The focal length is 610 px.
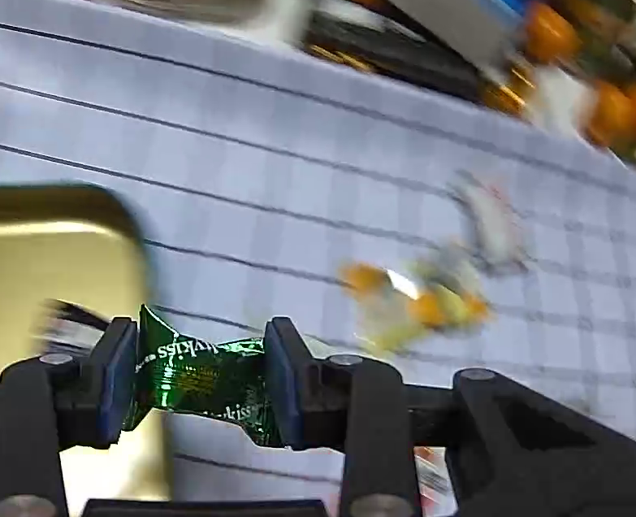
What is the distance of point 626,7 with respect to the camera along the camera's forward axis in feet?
1.35

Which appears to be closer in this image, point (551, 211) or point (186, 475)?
point (186, 475)

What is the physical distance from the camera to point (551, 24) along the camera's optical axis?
41.4cm

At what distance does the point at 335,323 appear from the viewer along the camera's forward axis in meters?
0.32

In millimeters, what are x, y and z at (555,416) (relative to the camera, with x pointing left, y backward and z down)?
(-37, -87, 25)

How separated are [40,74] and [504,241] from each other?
289 millimetres

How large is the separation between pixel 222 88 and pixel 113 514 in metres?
0.30

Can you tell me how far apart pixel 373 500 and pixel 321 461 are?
22.3 cm

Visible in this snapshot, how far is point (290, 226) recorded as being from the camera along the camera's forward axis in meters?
0.34

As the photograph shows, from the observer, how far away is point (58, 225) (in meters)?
0.29

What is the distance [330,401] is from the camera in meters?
0.10

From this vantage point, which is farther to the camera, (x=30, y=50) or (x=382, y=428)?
(x=30, y=50)

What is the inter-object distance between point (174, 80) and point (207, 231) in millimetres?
89

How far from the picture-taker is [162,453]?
10.22 inches

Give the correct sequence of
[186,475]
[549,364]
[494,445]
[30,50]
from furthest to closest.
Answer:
[549,364] → [30,50] → [186,475] → [494,445]

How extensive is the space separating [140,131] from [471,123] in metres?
0.20

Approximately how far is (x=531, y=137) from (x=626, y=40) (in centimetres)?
16.2

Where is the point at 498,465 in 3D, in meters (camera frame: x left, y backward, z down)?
(-0.024, -0.074, 0.027)

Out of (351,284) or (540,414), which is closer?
(540,414)

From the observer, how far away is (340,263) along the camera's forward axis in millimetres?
333

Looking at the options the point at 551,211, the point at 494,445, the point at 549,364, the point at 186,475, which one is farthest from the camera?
the point at 551,211

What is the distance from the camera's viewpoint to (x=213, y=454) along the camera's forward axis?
0.877ft

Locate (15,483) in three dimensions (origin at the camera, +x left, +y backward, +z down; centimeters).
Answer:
(3.5, -6.3, 2.8)
